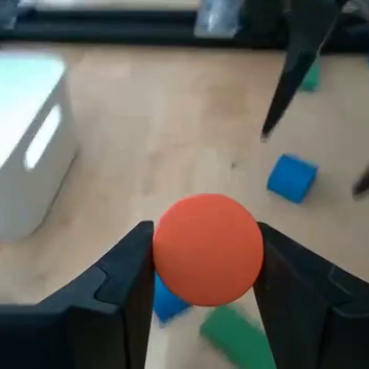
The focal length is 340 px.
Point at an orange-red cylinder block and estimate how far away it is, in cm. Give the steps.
Position in the image: (209, 249)
Edges: (207, 193), (207, 305)
Span in the image = 305 − 193 = 112 px
Physical span ≈ 2.9 cm
Distance from the camera = focal length × physical span ÷ span in the image = 340 × 2.9 ÷ 112 = 8.8 cm
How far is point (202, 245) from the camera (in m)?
0.09
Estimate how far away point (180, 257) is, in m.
0.09
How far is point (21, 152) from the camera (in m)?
0.23
